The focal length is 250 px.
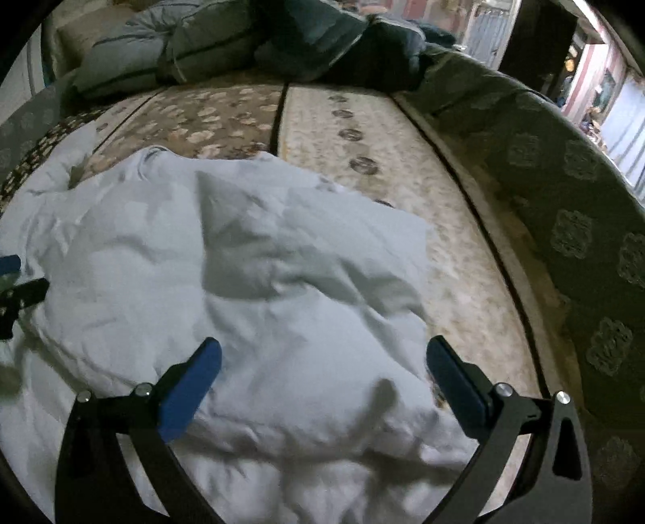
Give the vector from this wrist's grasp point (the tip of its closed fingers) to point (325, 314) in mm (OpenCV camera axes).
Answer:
(1, -9, 7)

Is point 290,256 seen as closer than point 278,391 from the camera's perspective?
No

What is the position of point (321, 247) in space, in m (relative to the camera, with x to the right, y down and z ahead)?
(-0.001, -0.011, 0.157)

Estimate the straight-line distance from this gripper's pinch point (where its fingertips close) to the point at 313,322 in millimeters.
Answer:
9

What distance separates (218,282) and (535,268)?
0.40 meters

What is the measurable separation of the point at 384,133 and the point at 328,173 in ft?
0.66

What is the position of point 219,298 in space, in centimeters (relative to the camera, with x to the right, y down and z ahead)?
(-6.3, 2.0, 14.2)

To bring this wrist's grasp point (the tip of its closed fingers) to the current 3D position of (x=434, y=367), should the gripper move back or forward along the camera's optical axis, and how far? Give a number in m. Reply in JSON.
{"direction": "back", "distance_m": 0.032}

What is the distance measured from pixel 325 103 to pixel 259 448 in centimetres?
63.2

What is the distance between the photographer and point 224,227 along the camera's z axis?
6.24 inches

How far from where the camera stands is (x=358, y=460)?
11.2cm

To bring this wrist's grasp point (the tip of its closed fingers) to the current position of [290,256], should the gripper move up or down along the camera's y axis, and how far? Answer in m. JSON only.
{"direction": "up", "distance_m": 0.042}

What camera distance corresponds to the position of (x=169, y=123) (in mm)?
378

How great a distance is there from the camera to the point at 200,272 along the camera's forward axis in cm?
14.9

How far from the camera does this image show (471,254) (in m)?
0.28

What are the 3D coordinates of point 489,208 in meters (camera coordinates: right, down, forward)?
(0.273, -0.093, 0.335)

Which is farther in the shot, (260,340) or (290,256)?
(290,256)

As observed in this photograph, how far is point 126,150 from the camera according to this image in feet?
1.06

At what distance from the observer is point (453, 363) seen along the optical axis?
0.272 feet

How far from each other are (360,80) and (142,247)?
74.6cm

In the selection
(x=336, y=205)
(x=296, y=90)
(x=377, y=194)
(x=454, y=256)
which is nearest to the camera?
(x=336, y=205)

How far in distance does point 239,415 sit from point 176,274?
0.310ft

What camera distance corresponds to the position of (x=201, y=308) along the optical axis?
13.9 cm

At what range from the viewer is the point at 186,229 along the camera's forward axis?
15.7cm

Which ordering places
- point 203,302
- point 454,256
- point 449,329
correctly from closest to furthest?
point 203,302 → point 449,329 → point 454,256

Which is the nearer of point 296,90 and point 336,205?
point 336,205

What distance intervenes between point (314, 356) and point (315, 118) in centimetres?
47.1
